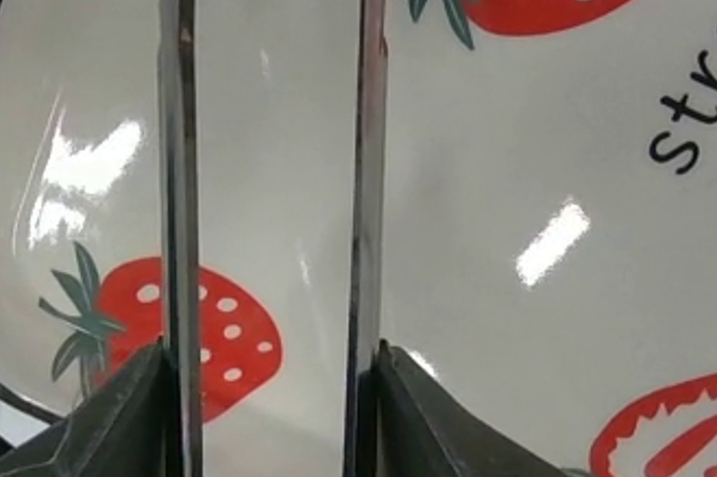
[request] If you stood in front of the camera facing into its lens, which hand would be on the side of the tray @ (685, 109): right or left?
[reply] Left.
[request] Would someone who claims the tray @ (685, 109) lies right of the image centre be mistaken?
[reply] No.
